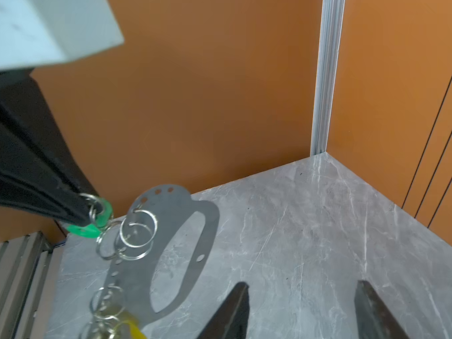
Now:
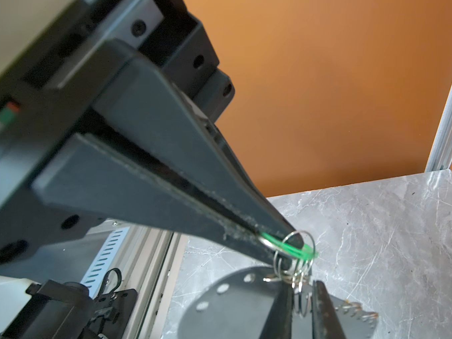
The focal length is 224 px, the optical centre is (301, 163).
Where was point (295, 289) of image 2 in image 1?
moved
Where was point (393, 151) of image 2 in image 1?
[281, 142]
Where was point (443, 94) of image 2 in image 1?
[311, 93]
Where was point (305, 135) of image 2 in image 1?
[196, 134]
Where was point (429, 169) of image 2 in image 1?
[312, 153]
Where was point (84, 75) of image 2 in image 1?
moved
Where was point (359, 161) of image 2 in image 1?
[253, 154]
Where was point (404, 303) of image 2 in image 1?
[298, 255]
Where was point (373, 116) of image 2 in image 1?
[259, 112]
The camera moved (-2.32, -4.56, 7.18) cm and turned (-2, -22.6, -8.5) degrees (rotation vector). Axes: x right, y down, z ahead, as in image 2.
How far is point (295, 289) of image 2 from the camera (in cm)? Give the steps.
Same point in image 1: it moved, so can't triangulate
Depth ≈ 8.8 cm
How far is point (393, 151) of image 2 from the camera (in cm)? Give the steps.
Same point in image 1: (281, 142)
Lens distortion: small
Corrected for the turn = (281, 142) rotated by (2, 22.6, 8.5) degrees = (376, 137)
Parallax in x = 376 - 393 = -17 px
Pixels from centre = 376 - 301 = 75 px
Depth = (focal length · move right - pixels from centre · move ahead) / parallax = (224 · (-2.32) - 75 · 7.18) / (-17) = (-519.68 - 538.5) / (-17) = -1058.18 / (-17) = 62.2 cm
